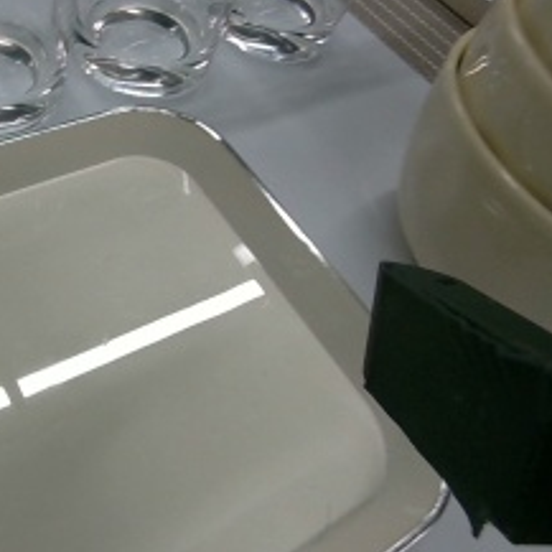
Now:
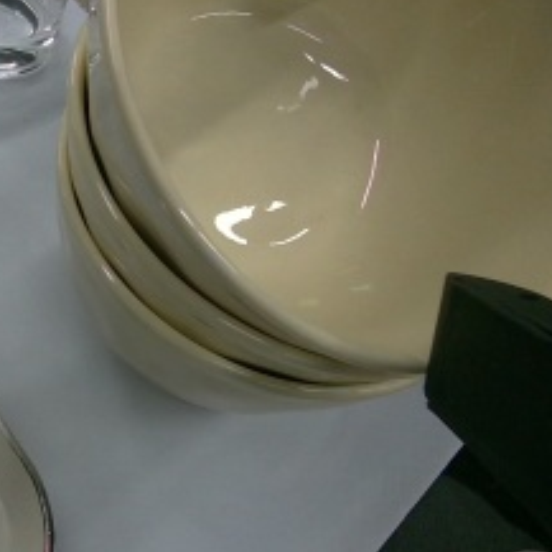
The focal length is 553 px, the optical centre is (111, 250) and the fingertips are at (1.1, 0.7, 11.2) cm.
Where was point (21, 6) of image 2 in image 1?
[300, 0]
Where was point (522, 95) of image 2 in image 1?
out of view
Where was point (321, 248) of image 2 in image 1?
out of view
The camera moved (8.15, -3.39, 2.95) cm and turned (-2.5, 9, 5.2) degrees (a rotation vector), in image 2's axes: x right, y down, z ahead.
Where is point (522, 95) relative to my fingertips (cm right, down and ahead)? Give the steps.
In image 1: out of view, so can't triangulate
Estimated depth ≈ 14.3 cm
Right of the camera ≈ 10.8 cm
Down from the camera ≈ -4.1 cm
From the fingertips = (right, down, depth) − fingertips = (10.8, -4.1, 14.3) − (1.1, 0.7, 11.2) = (9.7, -4.8, 3.1) cm
Between the fingers? no
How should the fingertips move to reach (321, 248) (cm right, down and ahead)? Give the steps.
In image 1: out of view, so can't triangulate
Estimated depth ≈ 15.8 cm
Right of the camera = (x − centre x) × depth / focal length = (321 − 111) × 15.8 / 553 = 6.0 cm
Down from the camera = (y − centre y) × depth / focal length = (248 − 250) × 15.8 / 553 = -0.1 cm
From the fingertips = (right, down, depth) − fingertips = (6.0, -0.1, 15.8) − (1.1, 0.7, 11.2) = (4.9, -0.8, 4.6) cm
Between the fingers? no
